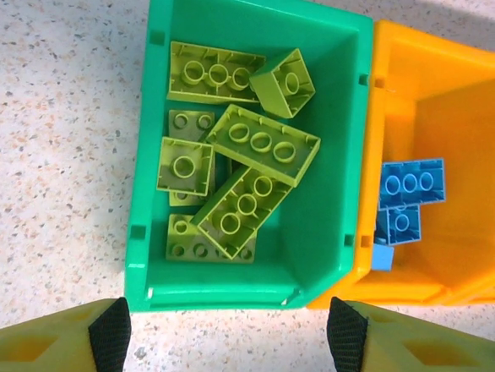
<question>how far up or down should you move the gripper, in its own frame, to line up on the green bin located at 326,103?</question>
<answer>3.2 centimetres up.</answer>
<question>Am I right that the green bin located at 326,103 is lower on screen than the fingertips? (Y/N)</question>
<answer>N.</answer>
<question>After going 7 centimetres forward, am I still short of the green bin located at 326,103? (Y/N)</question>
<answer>Y.</answer>
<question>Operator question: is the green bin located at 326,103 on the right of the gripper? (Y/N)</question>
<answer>Y.</answer>
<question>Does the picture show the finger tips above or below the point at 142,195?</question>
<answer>Below.</answer>
